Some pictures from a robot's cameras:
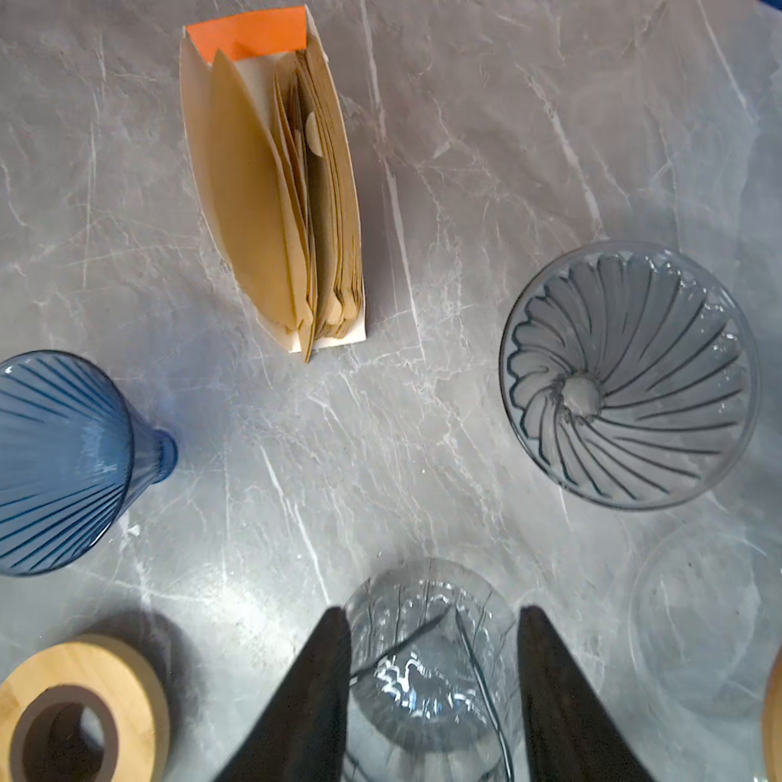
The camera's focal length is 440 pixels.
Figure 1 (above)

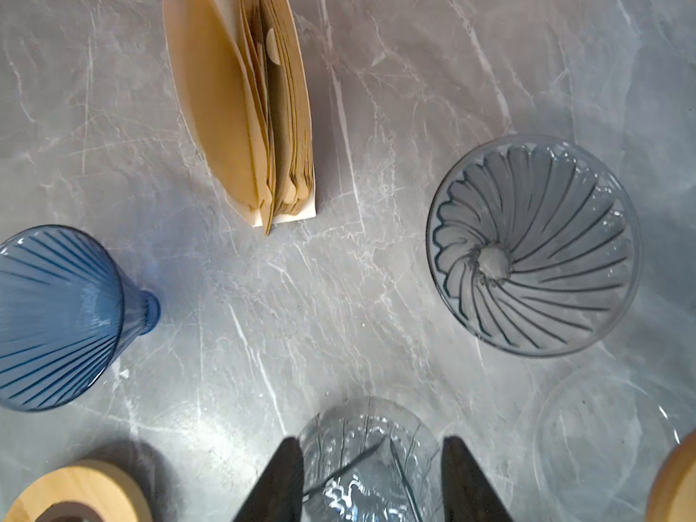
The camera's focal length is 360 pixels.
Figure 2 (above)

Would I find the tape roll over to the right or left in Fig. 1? left
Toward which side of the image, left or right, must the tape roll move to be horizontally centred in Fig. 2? right
